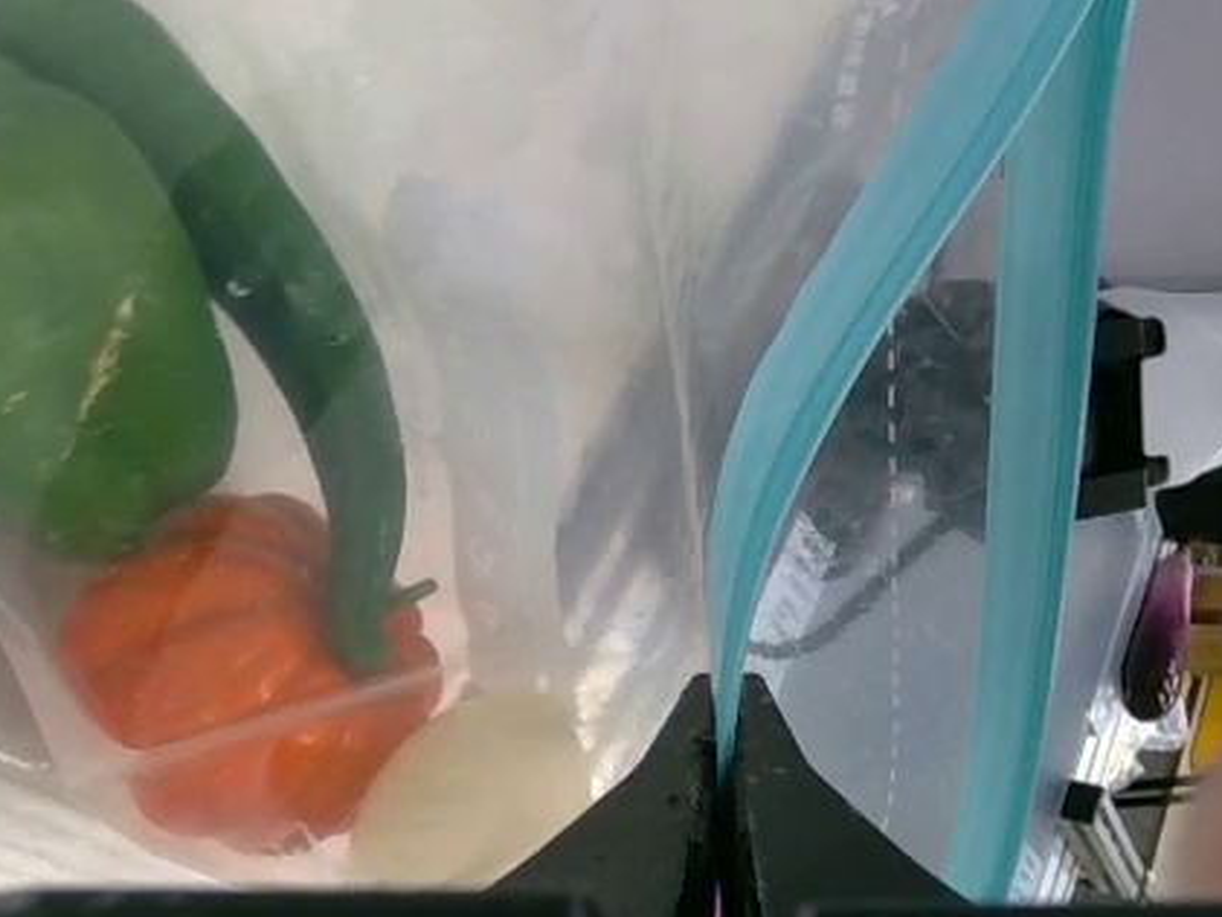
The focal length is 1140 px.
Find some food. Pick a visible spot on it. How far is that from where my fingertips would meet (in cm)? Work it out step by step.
Where the fingertips would meet: at (721, 698), depth ≈ 14.9 cm
Food: at (193, 642), depth ≈ 24.5 cm
Ahead = object depth − fingertip depth = 24.5 − 14.9 = 9.6 cm
Right of the fingertips ≈ -11.6 cm
Down from the fingertips ≈ 0.0 cm
Total distance = √(ahead² + right² + down²) = √(9.6² + (-11.6)² + 0.0²) = 15.1 cm
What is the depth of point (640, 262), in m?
0.379
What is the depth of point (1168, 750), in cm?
116.8
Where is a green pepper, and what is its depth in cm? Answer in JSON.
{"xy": [7, 323], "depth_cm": 22.3}
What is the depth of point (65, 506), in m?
0.237
